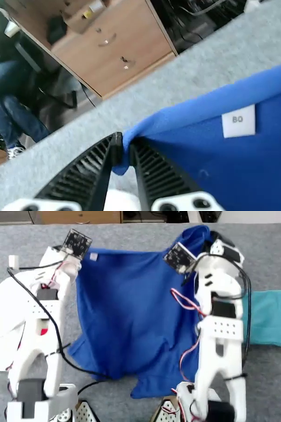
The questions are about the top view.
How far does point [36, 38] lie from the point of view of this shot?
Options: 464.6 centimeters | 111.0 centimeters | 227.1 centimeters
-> 111.0 centimeters
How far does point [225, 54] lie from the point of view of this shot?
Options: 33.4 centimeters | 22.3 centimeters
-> 33.4 centimeters
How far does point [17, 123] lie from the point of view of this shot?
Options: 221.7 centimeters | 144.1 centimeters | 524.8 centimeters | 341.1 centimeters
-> 144.1 centimeters
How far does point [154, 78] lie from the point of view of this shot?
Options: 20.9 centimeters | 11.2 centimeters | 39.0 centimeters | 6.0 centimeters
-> 39.0 centimeters
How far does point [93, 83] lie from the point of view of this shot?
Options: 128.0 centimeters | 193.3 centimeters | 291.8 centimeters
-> 128.0 centimeters
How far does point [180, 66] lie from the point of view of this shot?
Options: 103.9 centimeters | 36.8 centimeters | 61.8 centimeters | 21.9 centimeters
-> 36.8 centimeters
